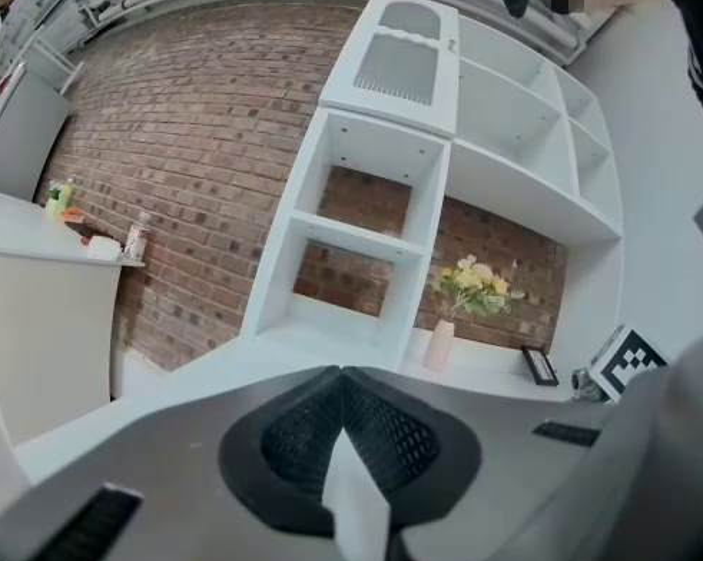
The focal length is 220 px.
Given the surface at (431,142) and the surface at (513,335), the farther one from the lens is the surface at (513,335).
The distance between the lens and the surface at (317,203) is 560 mm.
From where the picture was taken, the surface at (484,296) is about 484 mm away.
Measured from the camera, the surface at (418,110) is 359 mm away.
